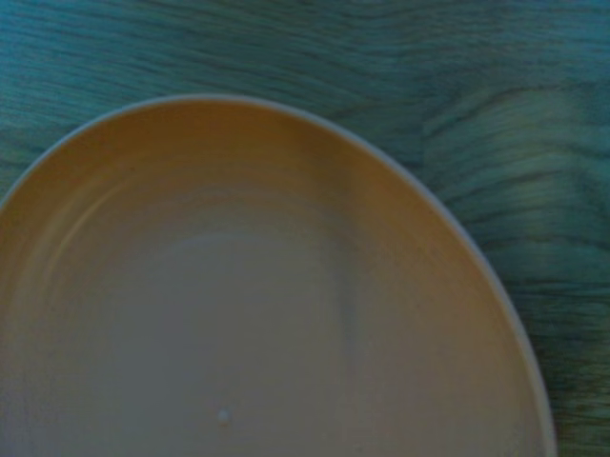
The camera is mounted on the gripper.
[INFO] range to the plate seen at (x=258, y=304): 6.8 inches
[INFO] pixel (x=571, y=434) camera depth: 6.0 inches
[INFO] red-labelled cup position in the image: Not found
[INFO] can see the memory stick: No
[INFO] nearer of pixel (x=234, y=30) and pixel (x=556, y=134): Pixel (x=556, y=134)
